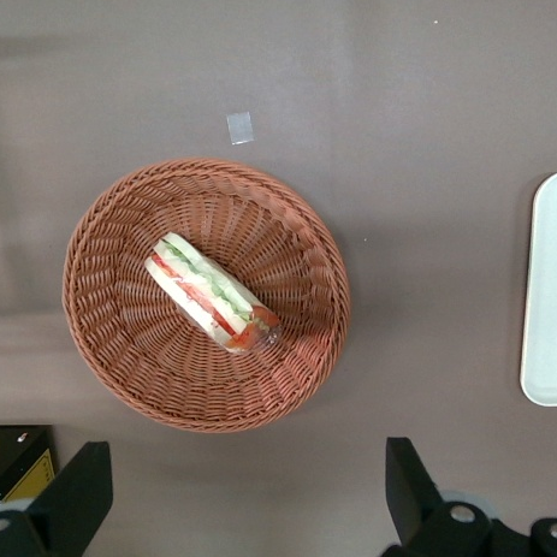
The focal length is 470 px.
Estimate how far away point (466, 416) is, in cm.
55.2
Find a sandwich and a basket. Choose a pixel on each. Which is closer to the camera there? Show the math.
Sandwich: pixel (209, 292), depth ≈ 42.9 cm
Basket: pixel (120, 341), depth ≈ 53.0 cm
Comparison: 42.9 < 53.0
Closer: sandwich
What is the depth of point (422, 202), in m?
0.494
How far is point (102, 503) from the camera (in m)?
0.139
